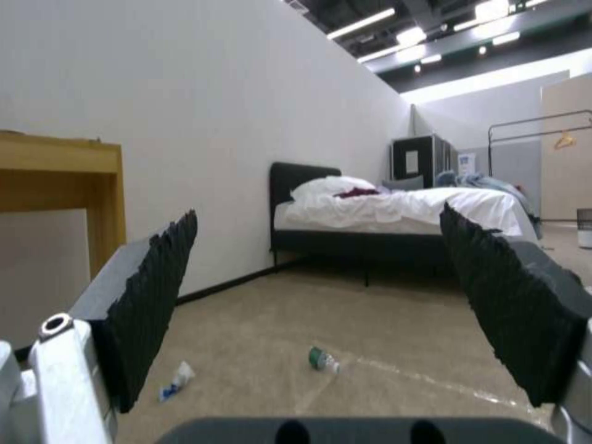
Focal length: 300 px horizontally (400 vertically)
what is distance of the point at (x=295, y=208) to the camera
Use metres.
I'd say 2.80 m.

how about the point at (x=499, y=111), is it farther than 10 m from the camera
no

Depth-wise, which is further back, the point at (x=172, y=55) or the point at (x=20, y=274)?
The point at (x=172, y=55) is the farther one.

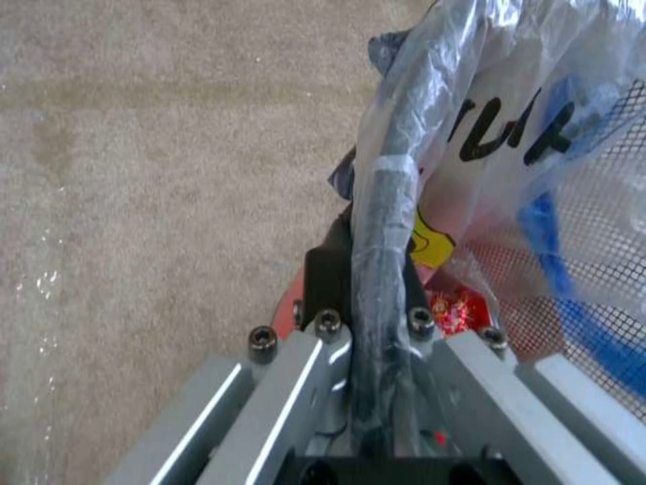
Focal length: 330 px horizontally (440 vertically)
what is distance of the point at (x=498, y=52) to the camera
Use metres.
I'd say 0.12 m.

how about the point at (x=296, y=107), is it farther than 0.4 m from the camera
yes

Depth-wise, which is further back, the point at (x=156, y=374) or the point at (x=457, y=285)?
The point at (x=156, y=374) is the farther one.

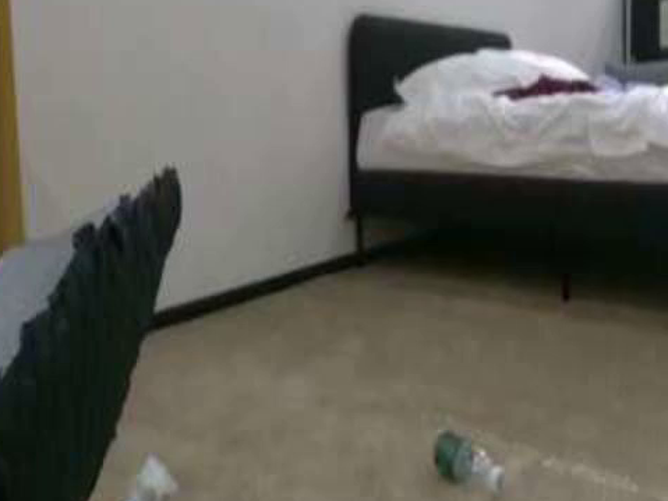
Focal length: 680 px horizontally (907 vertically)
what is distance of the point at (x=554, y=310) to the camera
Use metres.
I'd say 2.26 m.

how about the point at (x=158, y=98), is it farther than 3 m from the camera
no

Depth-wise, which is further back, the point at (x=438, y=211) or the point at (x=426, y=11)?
The point at (x=426, y=11) is the farther one.

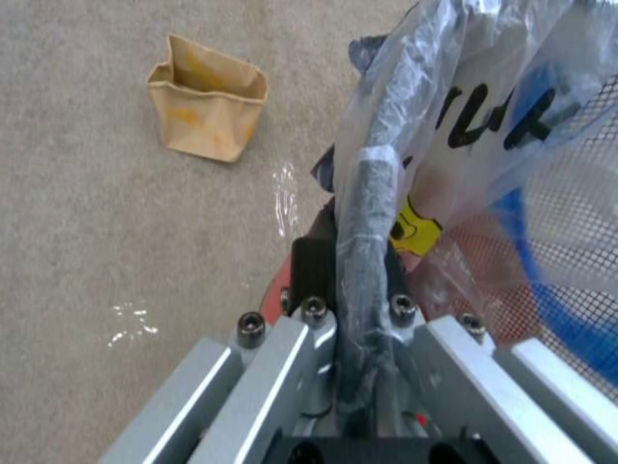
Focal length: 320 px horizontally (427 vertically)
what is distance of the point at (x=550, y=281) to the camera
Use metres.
I'd say 0.20 m.

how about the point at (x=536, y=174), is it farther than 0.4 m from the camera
no

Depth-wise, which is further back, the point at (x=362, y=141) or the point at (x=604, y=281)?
The point at (x=604, y=281) is the farther one.

